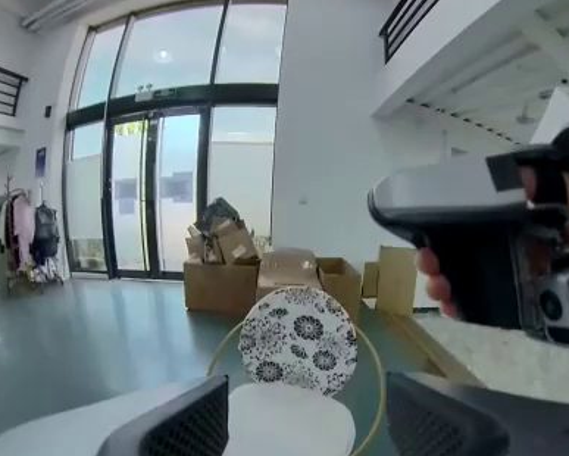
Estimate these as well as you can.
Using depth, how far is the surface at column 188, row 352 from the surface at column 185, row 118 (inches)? 115.7
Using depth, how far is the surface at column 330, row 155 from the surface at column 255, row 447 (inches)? 109.3
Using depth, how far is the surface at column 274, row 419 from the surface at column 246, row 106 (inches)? 130.2
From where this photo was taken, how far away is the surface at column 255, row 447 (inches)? 15.7
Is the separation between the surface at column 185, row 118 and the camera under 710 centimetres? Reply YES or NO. YES.
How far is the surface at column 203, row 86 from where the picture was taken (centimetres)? 282.4
